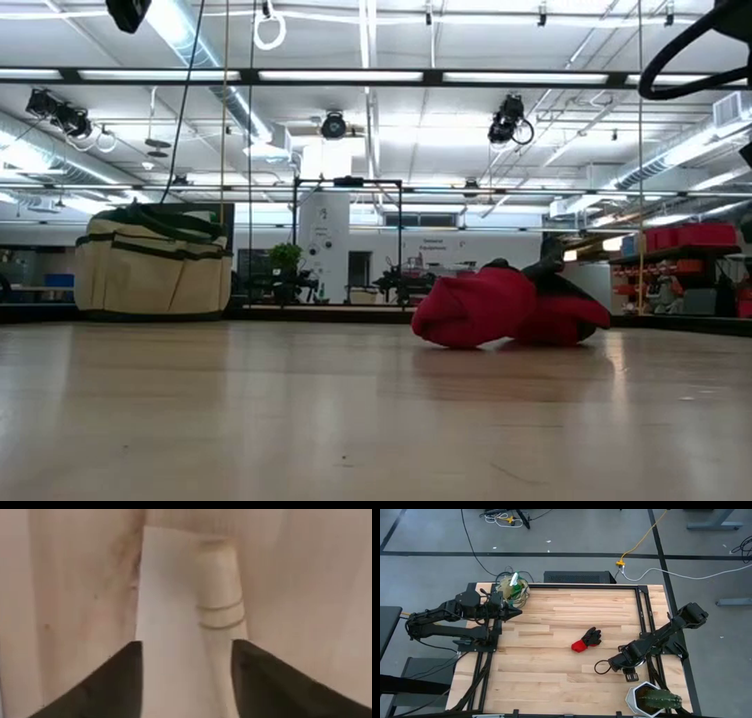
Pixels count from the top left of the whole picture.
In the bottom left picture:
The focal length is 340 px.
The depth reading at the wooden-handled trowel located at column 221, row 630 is twelve centimetres.
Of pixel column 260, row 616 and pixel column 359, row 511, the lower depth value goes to pixel column 359, row 511.
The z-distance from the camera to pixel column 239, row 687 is ten centimetres.
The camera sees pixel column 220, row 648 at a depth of twelve centimetres.
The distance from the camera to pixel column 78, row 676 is fifteen centimetres.
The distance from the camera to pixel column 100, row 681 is seven centimetres.
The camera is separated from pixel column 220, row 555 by eleven centimetres.
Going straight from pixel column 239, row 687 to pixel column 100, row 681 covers four centimetres.
